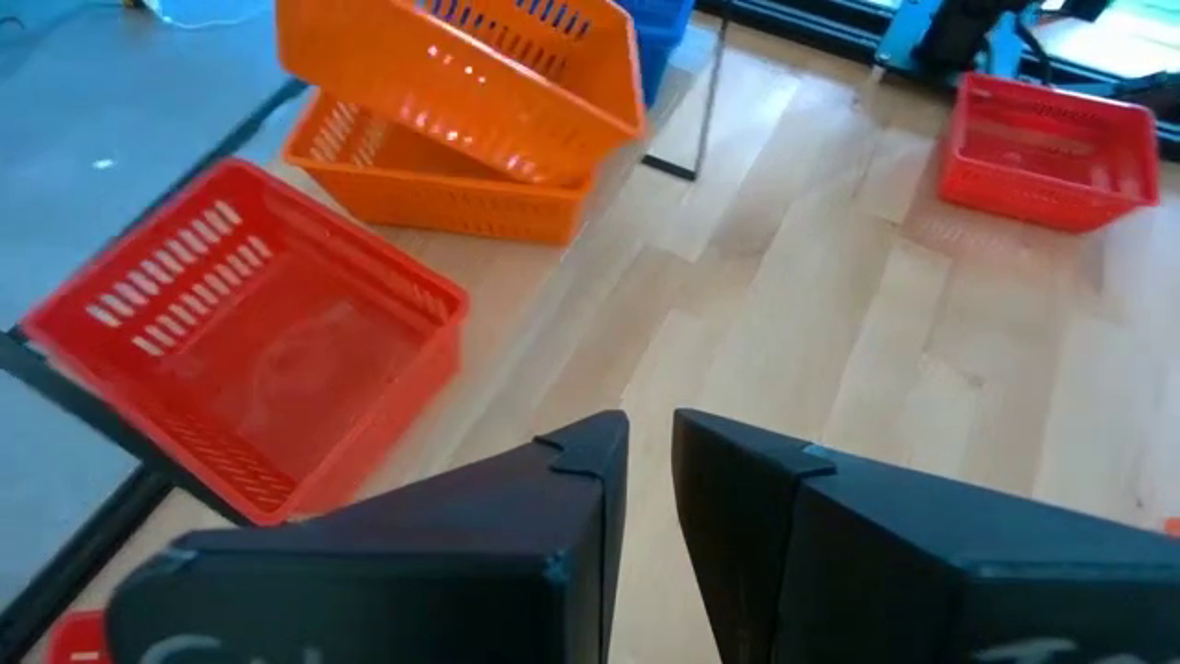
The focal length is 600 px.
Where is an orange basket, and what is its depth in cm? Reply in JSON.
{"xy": [399, 181], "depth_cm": 27.3}
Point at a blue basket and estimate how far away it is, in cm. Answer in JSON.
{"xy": [657, 39], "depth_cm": 32.3}
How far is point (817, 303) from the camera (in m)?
0.486
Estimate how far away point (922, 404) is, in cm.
44.2
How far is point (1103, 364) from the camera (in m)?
0.456
